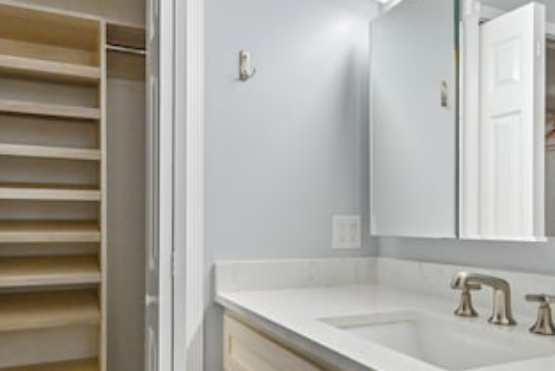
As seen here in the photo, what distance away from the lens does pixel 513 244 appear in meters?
1.30

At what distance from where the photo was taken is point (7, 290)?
196cm

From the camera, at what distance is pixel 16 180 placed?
1930 millimetres

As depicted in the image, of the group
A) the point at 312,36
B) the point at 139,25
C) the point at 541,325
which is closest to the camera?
the point at 541,325

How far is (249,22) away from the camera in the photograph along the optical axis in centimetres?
164

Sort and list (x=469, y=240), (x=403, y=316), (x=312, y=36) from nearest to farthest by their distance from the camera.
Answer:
(x=403, y=316) < (x=469, y=240) < (x=312, y=36)

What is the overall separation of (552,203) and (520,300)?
0.26m

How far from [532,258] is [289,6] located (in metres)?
1.15

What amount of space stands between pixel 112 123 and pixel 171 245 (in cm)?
115

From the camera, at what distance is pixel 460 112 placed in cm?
146

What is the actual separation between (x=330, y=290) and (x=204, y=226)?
19.4 inches

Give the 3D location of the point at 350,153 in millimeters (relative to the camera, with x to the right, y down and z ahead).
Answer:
(271, -110, 1779)

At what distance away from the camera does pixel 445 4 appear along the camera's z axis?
1.53m

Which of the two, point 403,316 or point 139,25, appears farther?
point 139,25

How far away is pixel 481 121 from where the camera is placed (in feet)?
4.55

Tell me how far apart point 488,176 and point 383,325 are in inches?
21.2

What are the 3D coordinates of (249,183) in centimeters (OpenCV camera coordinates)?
(-10, 0, 159)

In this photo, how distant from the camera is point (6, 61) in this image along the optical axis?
1.67 metres

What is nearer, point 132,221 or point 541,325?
point 541,325

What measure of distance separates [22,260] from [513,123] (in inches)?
74.5

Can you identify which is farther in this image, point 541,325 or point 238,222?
point 238,222

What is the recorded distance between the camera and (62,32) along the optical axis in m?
1.91

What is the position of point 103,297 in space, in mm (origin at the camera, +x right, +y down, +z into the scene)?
(-684, 444, 1713)
